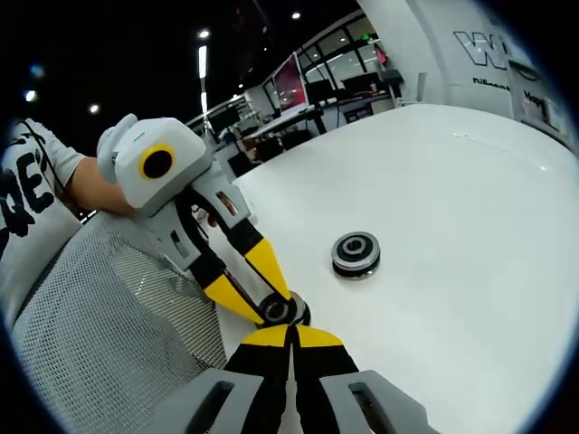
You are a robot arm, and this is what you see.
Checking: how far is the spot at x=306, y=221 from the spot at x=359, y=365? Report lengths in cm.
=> 18.0
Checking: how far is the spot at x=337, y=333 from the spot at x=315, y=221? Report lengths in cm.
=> 14.5
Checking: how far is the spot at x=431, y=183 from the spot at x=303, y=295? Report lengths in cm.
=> 21.9
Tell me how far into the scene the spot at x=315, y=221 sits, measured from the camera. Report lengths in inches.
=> 9.4
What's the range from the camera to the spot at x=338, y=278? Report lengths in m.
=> 0.161
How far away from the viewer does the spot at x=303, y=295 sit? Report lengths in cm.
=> 16.2
